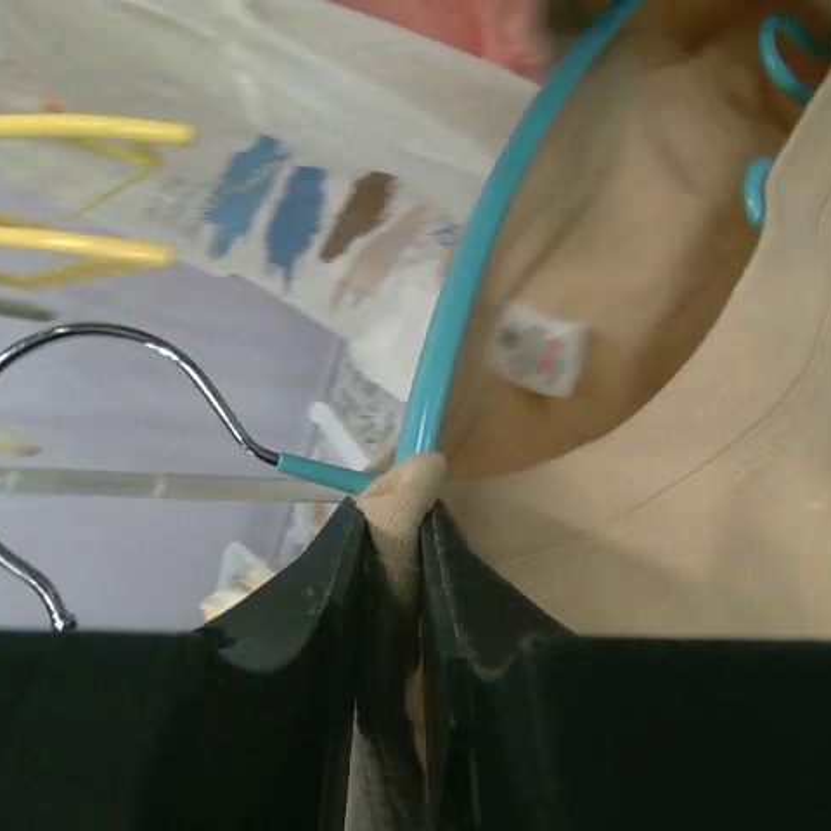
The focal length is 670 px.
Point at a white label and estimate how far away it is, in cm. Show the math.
Position in the image: (539, 350)
Opposite edges: (526, 388), (548, 316)
Apparent span = √((548 - 526)² + (388 - 316)²) = 75 px
Actual span ≈ 2.2 cm
Distance from the camera = focal length · actual span / apparent span = 670 · 2.2 / 75 = 19.7 cm
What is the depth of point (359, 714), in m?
0.112
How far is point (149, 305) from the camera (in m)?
0.746
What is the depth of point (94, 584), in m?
0.873
